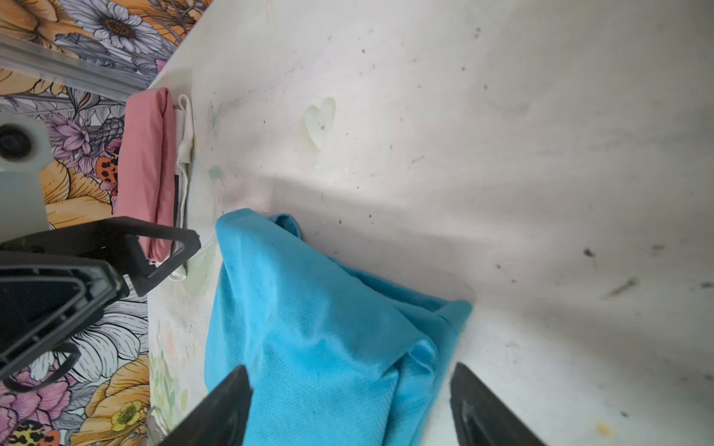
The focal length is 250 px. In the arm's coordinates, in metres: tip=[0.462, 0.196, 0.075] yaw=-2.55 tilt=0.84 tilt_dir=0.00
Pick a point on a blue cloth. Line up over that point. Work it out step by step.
Blue cloth: pixel (343, 342)
Spot straight below the gripper: (365, 366)
Offset right in the picture ≈ -0.011 m
Offset up in the picture ≈ 0.006 m
Picture right, in the arm's axes = (cos(yaw), sin(yaw)) = (cos(-2.55), sin(-2.55)) = (-0.830, -0.558)
Picture up, in the arm's axes = (-sin(yaw), cos(yaw)) = (0.558, -0.830)
Move = offset right * picture right + offset up * picture up = -0.011 * (-0.830, -0.558) + 0.006 * (0.558, -0.830) = (0.012, 0.001) m
Goal = tip + move = (0.462, 0.196) + (0.012, 0.001) = (0.474, 0.197) m
Length of the move = sqrt(0.012^2 + 0.001^2) = 0.012 m
Lined up before the move (within 0.02 m)? 0.012 < 0.02, so yes
